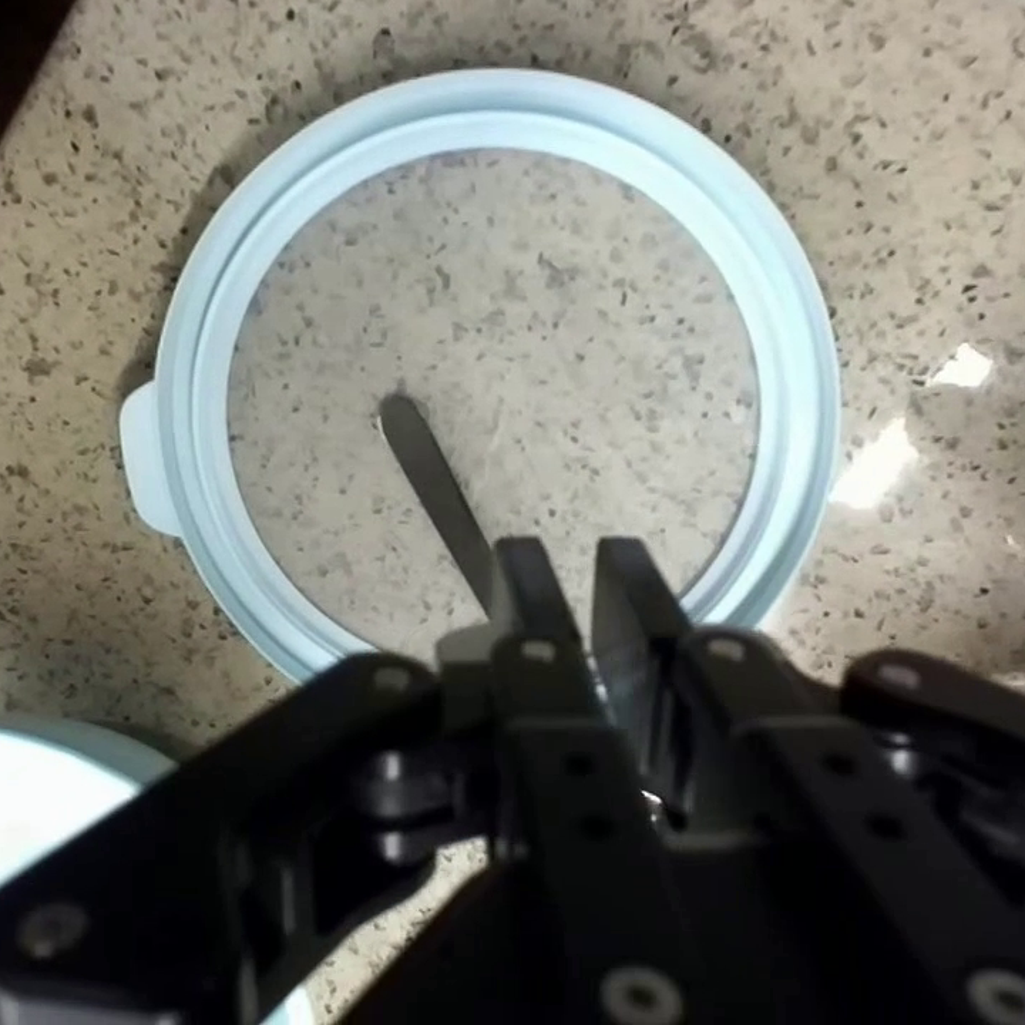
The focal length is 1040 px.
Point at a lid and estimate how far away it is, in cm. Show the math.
Position in the image: (500, 251)
Endpoints: (126, 404), (827, 323)
Apparent size = √((827 - 126)² + (404 - 323)²) = 706 px
Real size ≈ 19.4 cm
Depth = focal length × real size / apparent size = 1040 × 19.4 / 706 = 28.6 cm
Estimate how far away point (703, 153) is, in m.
0.266
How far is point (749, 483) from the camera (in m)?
0.293
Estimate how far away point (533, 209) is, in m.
0.287
